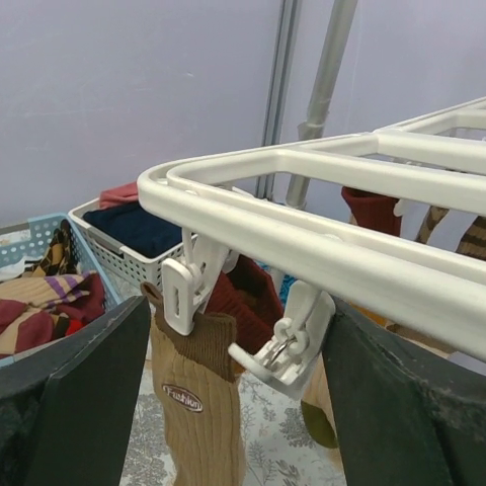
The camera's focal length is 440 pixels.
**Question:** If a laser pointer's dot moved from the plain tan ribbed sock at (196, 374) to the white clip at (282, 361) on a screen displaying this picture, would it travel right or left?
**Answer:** right

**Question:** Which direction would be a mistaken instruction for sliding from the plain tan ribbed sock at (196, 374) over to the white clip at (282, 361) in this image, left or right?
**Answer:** left

